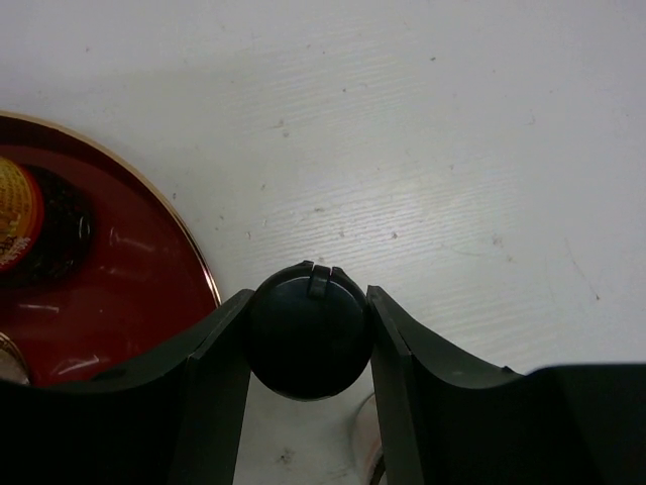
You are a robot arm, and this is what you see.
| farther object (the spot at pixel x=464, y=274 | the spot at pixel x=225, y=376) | spot at pixel x=464, y=274 |
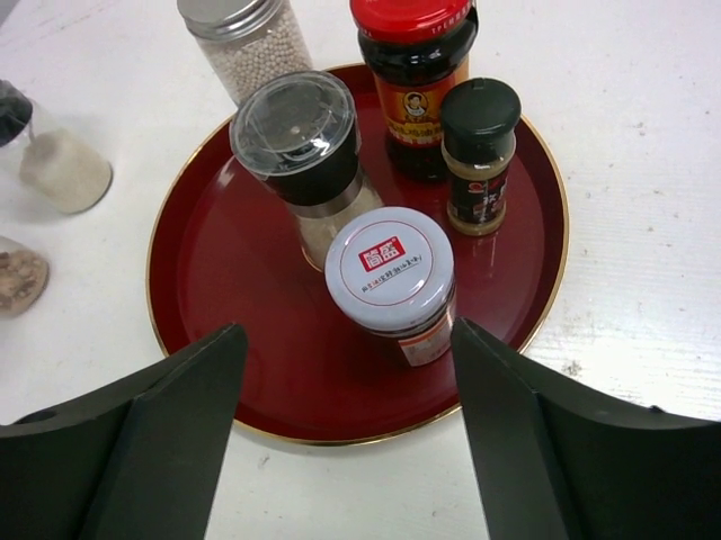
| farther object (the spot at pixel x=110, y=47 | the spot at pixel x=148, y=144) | spot at pixel x=110, y=47 |
